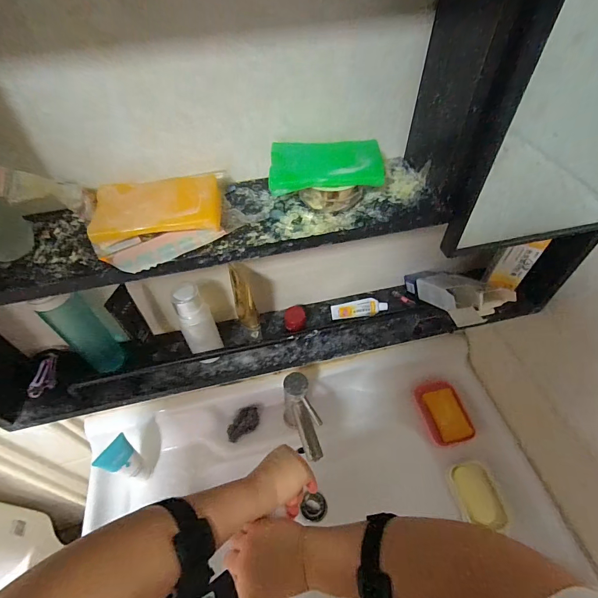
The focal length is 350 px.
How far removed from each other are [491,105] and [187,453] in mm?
745

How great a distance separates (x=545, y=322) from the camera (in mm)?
578

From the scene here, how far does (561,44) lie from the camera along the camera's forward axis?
1.508ft

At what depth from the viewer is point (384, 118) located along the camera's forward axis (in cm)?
37.6

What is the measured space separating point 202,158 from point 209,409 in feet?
1.75

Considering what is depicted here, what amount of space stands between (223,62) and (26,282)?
26.3 cm

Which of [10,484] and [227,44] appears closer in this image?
[227,44]

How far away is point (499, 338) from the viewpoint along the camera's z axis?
0.69 metres

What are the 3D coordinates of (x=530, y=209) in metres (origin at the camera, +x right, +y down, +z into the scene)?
(0.364, -0.141, 0.548)

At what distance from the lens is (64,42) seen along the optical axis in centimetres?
28.0

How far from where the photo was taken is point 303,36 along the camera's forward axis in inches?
12.31

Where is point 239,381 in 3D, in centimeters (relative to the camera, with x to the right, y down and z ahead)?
(-12.7, 17.6, 74.1)

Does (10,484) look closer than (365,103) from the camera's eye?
No

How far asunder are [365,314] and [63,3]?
1.532 feet

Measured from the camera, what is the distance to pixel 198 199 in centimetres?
32.2

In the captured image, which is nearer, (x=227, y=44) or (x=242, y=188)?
(x=227, y=44)

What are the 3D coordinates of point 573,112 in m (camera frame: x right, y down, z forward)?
(0.364, -0.248, 0.462)

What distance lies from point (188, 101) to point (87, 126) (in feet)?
0.31

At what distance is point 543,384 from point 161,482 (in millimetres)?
730

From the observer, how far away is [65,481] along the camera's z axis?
883 millimetres

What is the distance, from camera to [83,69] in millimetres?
297

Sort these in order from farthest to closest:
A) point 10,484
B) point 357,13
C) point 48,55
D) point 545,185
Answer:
1. point 10,484
2. point 545,185
3. point 357,13
4. point 48,55

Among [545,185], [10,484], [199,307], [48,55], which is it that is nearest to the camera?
[48,55]
